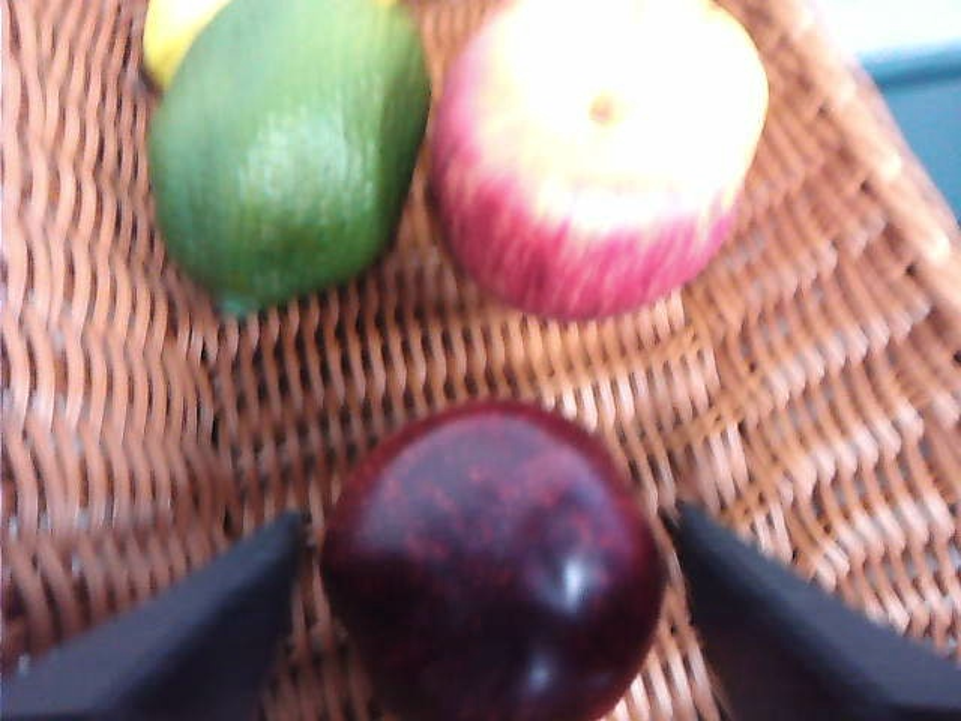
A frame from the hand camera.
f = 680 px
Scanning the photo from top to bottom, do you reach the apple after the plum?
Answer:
no
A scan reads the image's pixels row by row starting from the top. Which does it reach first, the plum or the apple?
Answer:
the apple
